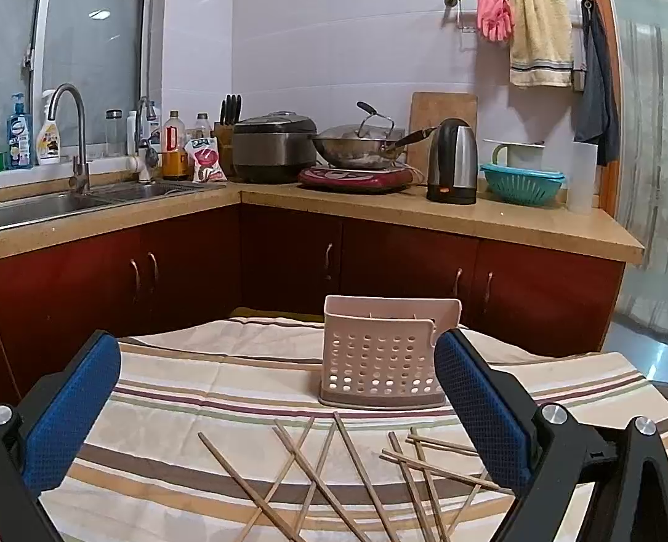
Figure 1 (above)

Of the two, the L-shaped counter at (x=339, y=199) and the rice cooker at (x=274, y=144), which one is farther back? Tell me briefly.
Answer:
The rice cooker is further away.
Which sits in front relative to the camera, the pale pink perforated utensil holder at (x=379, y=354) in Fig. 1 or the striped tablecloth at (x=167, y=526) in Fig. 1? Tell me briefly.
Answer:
The striped tablecloth is closer to the camera.
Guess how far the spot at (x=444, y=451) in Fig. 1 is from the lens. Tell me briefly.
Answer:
About 0.432 meters.
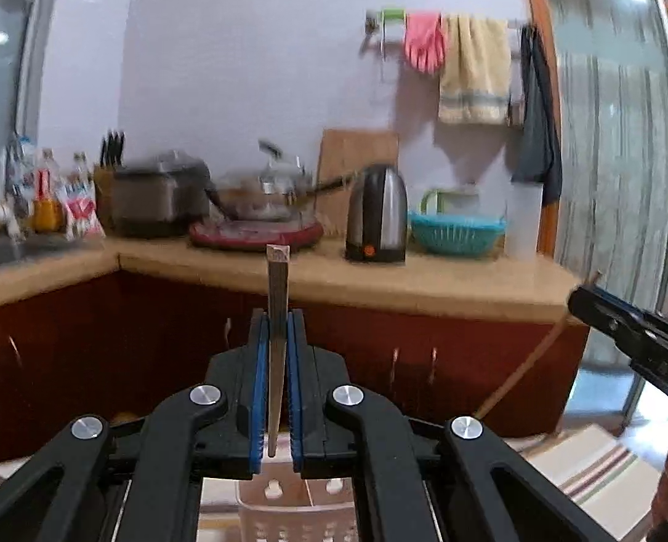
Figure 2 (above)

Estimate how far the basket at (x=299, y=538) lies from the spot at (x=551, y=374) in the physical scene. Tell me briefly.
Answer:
~0.626 meters
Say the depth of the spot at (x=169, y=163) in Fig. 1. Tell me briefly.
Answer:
That's 1.308 meters.
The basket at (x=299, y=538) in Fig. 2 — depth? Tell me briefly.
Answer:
It's about 0.264 meters away.
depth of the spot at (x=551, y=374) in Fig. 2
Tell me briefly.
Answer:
That's 0.674 meters.
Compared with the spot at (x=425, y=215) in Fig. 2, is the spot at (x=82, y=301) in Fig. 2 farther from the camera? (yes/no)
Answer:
No
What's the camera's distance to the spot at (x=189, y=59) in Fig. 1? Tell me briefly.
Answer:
1.450 meters.
